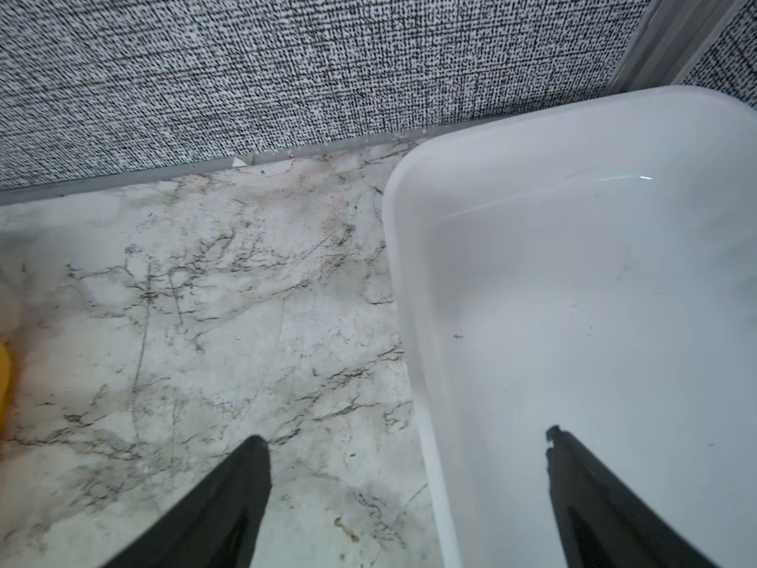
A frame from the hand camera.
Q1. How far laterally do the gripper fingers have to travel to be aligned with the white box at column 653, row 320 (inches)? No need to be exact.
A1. 7 in right

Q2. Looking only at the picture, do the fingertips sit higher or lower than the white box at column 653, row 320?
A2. lower

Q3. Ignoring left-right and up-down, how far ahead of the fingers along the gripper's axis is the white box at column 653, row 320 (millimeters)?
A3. about 133 mm

